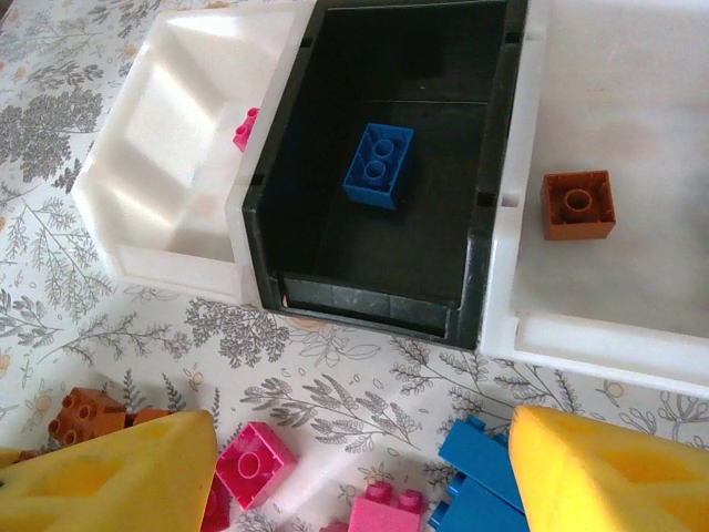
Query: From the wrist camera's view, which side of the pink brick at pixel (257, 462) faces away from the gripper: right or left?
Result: Left
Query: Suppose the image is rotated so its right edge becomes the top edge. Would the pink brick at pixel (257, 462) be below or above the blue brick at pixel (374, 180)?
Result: Below
